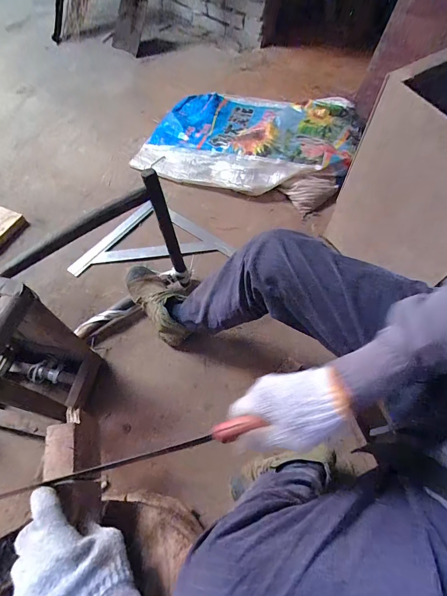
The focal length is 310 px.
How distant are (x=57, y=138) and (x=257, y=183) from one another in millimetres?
978

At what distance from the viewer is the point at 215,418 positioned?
84.0 centimetres

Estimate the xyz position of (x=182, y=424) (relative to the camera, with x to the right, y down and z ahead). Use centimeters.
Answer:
(-10.7, 33.2, 82.4)

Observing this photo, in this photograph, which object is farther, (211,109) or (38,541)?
(211,109)

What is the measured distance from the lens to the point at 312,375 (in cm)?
35.1

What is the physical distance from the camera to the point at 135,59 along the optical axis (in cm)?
163.2

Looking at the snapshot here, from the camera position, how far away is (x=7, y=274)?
0.602 m

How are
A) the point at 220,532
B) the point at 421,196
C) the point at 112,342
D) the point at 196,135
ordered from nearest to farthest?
1. the point at 220,532
2. the point at 421,196
3. the point at 112,342
4. the point at 196,135

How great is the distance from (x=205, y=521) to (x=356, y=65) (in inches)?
73.96

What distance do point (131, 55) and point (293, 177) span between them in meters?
1.255

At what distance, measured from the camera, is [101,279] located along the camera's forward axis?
1.007 metres

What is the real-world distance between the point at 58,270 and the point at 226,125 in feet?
2.940

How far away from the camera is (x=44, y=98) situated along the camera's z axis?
1.489m

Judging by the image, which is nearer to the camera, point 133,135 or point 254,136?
point 254,136

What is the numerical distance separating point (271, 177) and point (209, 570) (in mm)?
1084

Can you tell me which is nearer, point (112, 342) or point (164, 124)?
point (112, 342)

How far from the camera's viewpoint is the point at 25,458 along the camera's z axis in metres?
0.746

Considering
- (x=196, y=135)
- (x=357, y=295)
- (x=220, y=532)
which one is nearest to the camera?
(x=220, y=532)

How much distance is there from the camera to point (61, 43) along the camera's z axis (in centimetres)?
173.0

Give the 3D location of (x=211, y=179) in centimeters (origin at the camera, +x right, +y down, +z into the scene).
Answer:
(-4.4, -44.1, 116.7)

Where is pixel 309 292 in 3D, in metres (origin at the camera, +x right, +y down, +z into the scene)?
(0.142, -0.009, 0.514)

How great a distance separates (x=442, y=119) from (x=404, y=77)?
0.452ft

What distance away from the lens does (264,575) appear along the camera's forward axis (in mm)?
263
